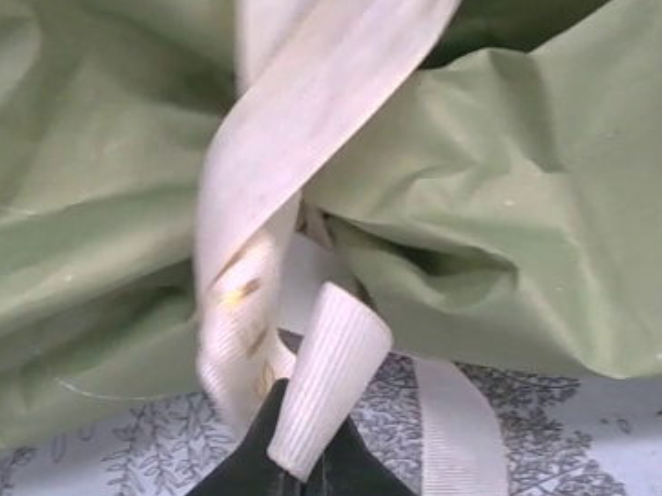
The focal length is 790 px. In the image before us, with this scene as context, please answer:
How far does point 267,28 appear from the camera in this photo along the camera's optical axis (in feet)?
0.51

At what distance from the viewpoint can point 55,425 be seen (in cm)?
20.7

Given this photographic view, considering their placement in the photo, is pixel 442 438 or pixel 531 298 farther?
pixel 442 438

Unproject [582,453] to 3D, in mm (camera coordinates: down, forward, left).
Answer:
(54, 202, -66)

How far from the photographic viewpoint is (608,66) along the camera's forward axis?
16.5 centimetres

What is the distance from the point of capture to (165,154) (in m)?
0.19

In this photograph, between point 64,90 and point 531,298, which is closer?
point 531,298

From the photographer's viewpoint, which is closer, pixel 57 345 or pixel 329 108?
pixel 329 108

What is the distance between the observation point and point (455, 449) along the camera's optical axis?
21.3cm

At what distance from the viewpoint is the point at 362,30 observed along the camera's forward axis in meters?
0.15

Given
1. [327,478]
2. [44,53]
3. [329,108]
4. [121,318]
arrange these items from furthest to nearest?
[121,318], [44,53], [329,108], [327,478]

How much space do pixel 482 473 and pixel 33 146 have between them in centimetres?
14.1

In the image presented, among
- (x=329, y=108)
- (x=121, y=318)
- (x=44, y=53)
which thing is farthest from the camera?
(x=121, y=318)

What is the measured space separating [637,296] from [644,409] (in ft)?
0.20

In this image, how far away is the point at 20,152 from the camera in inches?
7.25

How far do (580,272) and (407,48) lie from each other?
0.06 meters

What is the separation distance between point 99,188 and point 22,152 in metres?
0.02

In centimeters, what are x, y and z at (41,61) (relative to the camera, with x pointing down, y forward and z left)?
(-4.1, 17.6, 6.5)

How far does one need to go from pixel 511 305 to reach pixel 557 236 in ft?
0.06

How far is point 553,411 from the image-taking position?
208 mm

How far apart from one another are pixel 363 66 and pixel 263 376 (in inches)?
2.46

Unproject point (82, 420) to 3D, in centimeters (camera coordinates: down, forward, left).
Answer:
(4.7, 20.8, 6.7)

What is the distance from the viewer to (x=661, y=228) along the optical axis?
158mm
